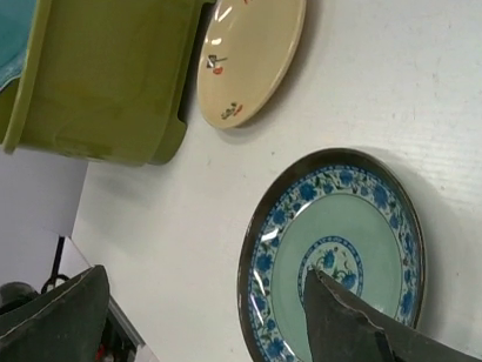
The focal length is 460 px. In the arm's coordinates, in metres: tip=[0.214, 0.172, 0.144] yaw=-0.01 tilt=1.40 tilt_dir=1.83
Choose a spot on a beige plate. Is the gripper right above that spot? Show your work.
Beige plate: pixel (256, 21)
Spot straight below the gripper: (443, 315)
Error right in the image ≈ -0.121 m
Error up in the image ≈ 0.272 m
Image right, in the arm's axes = (cos(yaw), sin(yaw)) = (cos(-0.01), sin(-0.01)) = (1.000, -0.010)
Image up, in the arm's axes = (-sin(yaw), cos(yaw)) = (0.010, 1.000)
Move = error right · image right + error up · image up = -0.121 · (1.000, -0.010) + 0.272 · (0.010, 1.000) = (-0.118, 0.273) m
New position = tip + move = (0.214, 0.172) + (-0.118, 0.273) = (0.096, 0.445) m
Length of the move = √((-0.118)² + 0.273²) = 0.297 m
Lined up (within 0.02 m)? 0.297 ≥ 0.02, so no
